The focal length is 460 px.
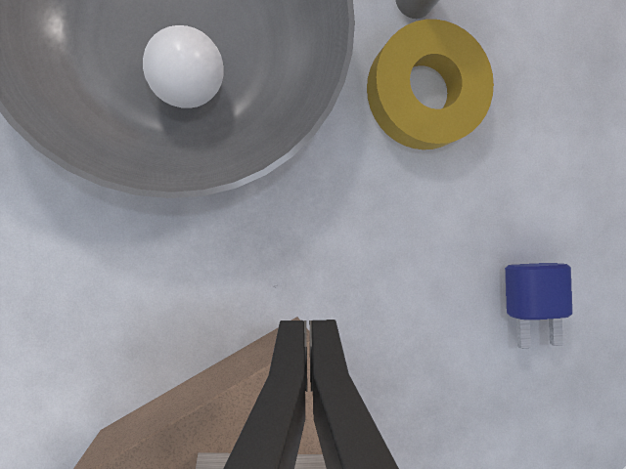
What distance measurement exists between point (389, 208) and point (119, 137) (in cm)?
15.7

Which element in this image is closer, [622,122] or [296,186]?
[296,186]

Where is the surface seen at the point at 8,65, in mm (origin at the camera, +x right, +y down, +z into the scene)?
(-144, -80, 218)

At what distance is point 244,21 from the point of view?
10.26 inches

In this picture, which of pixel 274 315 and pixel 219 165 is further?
pixel 274 315

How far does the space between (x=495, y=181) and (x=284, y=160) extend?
144 millimetres

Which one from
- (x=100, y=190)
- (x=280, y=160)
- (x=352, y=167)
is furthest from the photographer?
(x=352, y=167)

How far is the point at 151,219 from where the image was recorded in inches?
10.03

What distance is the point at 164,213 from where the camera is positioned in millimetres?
256

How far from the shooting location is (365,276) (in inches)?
10.84

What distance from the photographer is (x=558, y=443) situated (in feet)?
0.972

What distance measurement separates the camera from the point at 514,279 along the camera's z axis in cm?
27.4

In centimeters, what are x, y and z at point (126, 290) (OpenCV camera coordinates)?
(-10.2, 3.1, 25.2)

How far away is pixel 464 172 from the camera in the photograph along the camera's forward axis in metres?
0.287

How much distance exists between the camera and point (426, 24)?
26.3cm

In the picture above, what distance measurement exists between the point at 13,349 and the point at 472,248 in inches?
10.53

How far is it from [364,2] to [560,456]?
313mm
